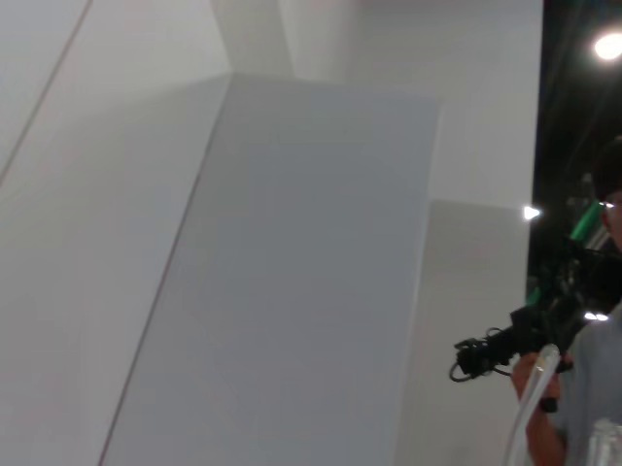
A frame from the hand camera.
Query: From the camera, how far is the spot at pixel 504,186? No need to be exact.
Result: 212 centimeters
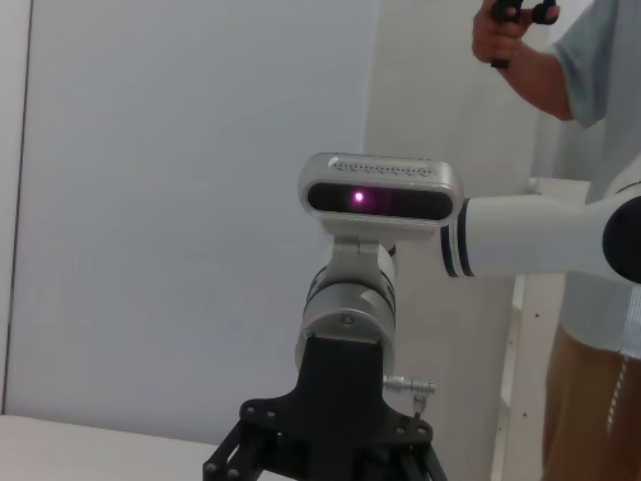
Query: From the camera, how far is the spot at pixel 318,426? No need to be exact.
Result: 43 centimeters
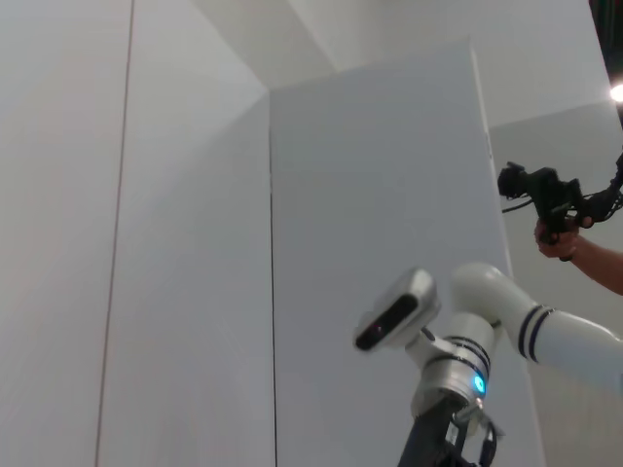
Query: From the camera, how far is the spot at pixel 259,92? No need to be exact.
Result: 111 centimeters
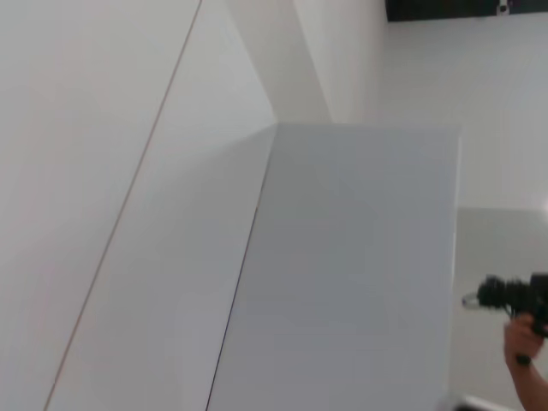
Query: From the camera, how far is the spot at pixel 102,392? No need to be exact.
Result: 61 centimeters
